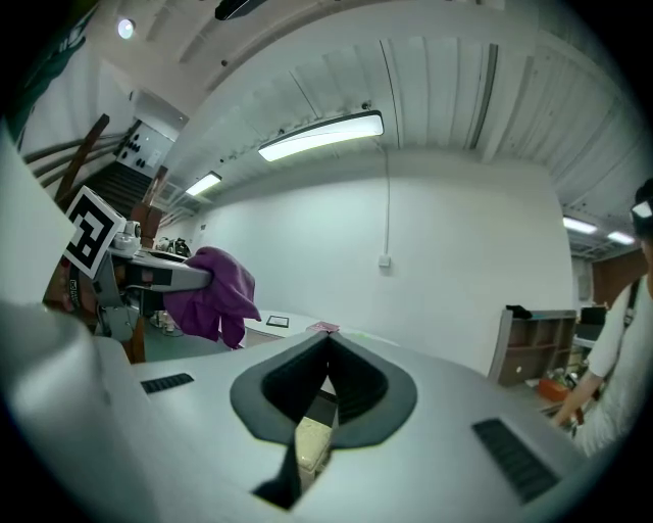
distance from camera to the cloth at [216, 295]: 0.2 m.
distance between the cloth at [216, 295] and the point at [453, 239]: 1.4 m.
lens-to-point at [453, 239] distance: 1.0 m.
